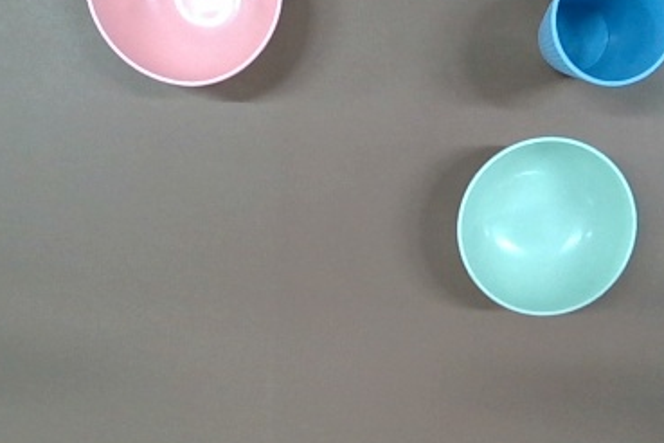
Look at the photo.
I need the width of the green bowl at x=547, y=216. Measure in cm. 13.5 cm.
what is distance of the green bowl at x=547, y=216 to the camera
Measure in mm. 567 mm.
